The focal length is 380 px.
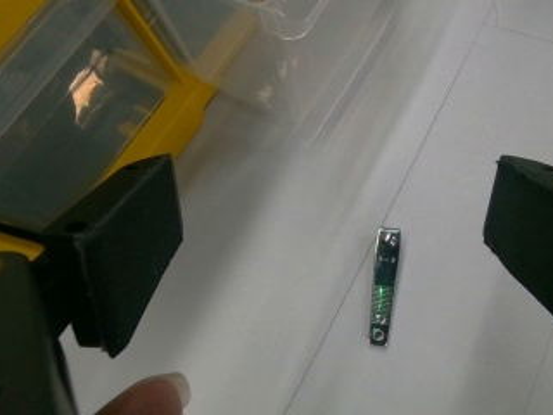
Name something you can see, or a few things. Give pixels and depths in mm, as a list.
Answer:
- white worktop [548,104]: 201 mm
- nail clipper [384,286]: 182 mm

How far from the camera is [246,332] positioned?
19.7cm

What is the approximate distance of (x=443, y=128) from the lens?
21.1 centimetres

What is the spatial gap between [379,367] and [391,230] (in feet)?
0.216

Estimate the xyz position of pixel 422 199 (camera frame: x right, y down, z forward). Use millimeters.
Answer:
(80, -4, 199)

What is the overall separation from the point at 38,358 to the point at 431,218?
183 mm

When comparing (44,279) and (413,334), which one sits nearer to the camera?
(44,279)

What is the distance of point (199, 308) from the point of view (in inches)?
8.19

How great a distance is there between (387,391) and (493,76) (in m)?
0.188

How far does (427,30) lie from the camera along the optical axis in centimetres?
23.7

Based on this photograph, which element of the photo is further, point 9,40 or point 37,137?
point 37,137

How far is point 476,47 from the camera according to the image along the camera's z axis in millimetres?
224

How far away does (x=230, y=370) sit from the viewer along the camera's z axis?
192mm

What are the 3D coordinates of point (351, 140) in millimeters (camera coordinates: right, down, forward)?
(45, -40, 222)

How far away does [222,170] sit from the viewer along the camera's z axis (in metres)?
0.237

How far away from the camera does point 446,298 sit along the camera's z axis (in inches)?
7.02

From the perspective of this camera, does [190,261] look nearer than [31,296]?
No

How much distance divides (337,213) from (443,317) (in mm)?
76
